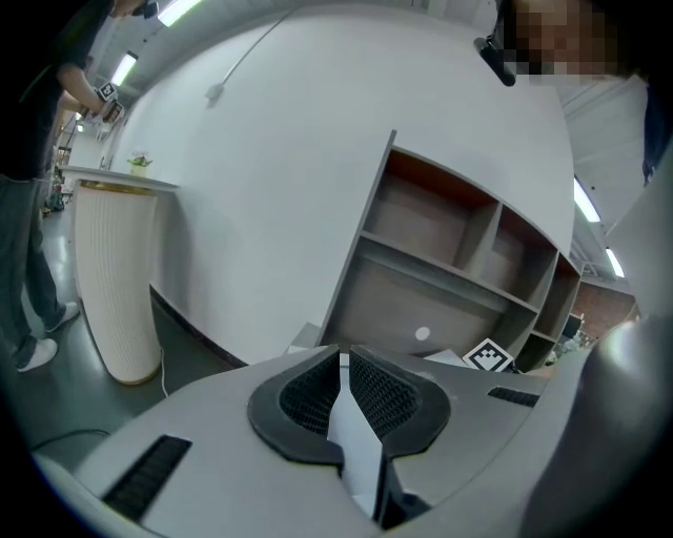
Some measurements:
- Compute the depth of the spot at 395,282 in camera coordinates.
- About 18.1 inches
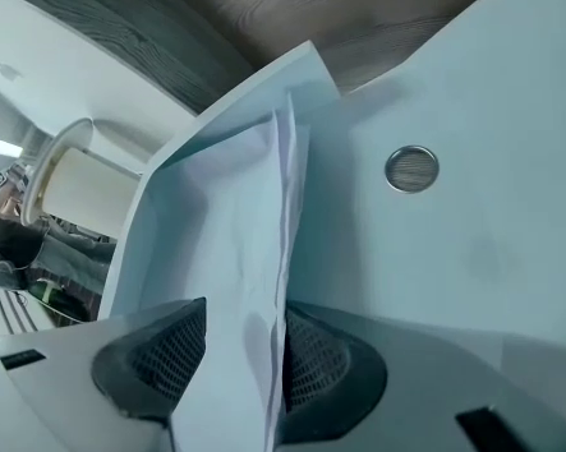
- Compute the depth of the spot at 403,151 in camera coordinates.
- About 4.0 inches
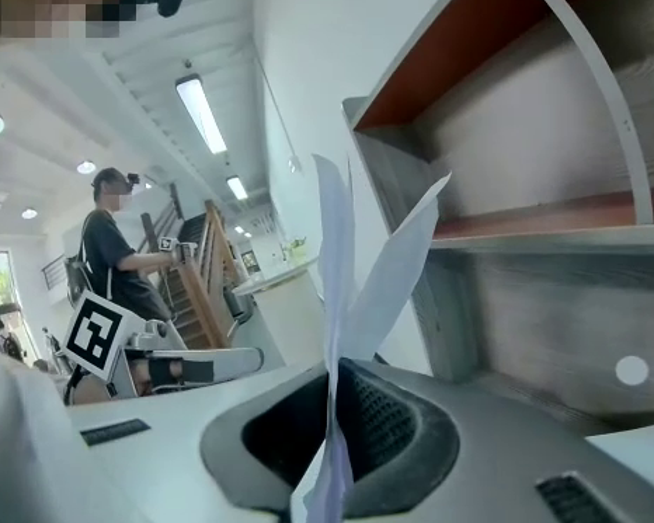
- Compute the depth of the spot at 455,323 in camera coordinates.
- About 14.5 inches
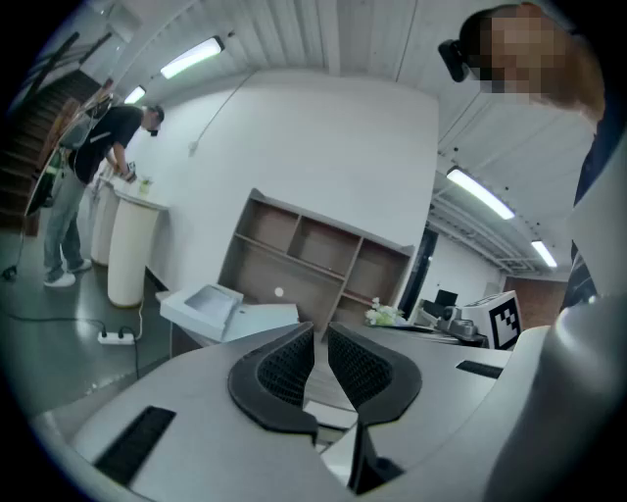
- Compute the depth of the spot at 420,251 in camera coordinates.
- About 120.8 inches
